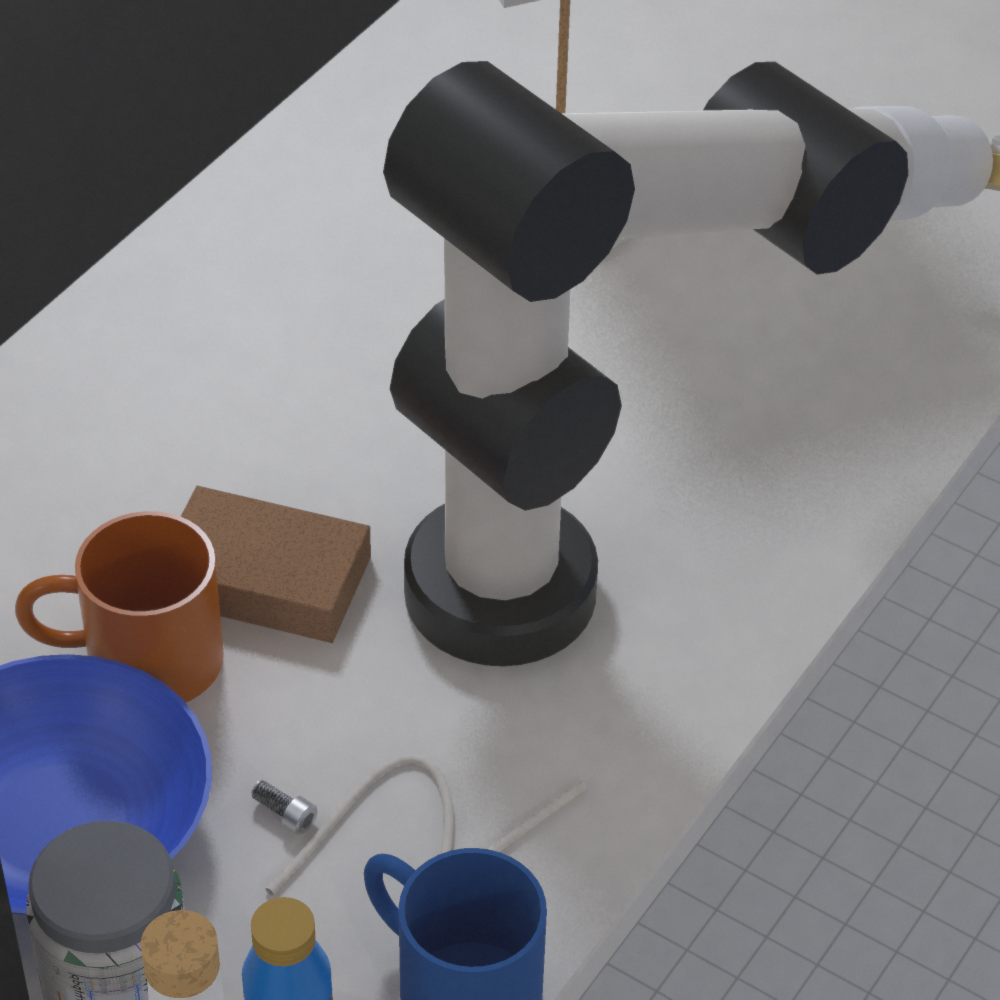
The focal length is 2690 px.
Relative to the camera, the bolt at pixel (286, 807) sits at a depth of 1.45 m.
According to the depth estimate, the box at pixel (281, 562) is 1.55 m from the camera.
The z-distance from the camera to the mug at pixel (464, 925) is 1.40 m.
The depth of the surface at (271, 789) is 1.46 m.
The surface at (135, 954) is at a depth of 1.28 m.
